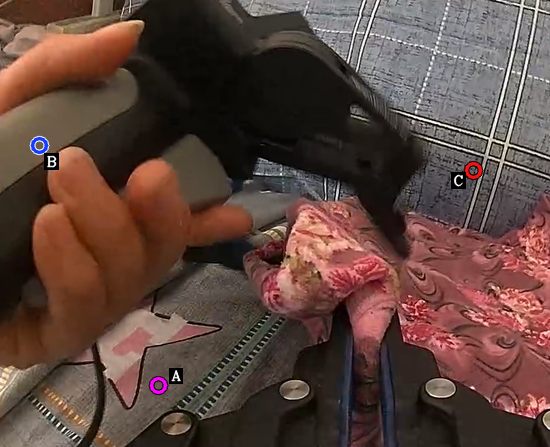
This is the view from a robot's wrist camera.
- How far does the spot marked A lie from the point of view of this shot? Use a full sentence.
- From where the picture was taken, the spot marked A is about 17.7cm away.
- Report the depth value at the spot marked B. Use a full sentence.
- Seen from the camera, the spot marked B lies at a depth of 8.6cm.
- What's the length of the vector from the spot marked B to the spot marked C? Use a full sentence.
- Measured point to point, the spot marked B and the spot marked C are 28.6cm apart.
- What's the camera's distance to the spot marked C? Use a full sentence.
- Seen from the camera, the spot marked C lies at a depth of 27.0cm.
